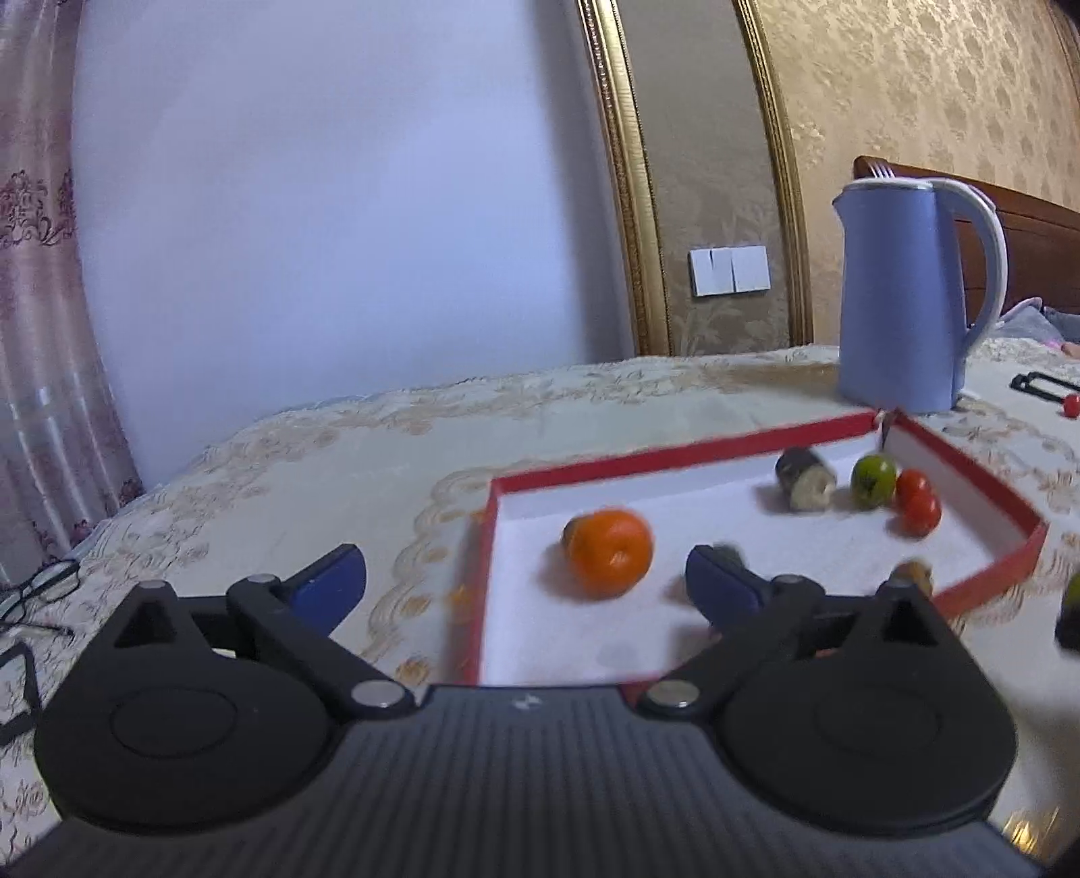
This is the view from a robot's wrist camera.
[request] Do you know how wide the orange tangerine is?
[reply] 4.6 cm.
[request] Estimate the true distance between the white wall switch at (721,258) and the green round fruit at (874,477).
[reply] 75.2 cm.
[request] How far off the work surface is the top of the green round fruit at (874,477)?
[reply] 3.5 cm.
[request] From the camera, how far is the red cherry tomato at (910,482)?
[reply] 25.5 cm.
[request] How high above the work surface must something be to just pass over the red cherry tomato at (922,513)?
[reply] 2.5 cm.
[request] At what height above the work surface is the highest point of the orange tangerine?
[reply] 4.4 cm.
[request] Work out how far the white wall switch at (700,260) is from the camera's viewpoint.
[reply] 90.2 cm.
